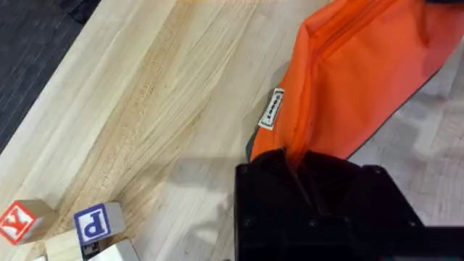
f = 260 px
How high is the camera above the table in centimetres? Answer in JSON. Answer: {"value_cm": 27.1}
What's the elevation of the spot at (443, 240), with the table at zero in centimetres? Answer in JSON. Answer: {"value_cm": 19.4}
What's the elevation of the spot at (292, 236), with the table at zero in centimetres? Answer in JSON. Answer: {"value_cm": 19.1}
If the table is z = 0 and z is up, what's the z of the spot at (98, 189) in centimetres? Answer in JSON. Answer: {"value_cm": 0.0}
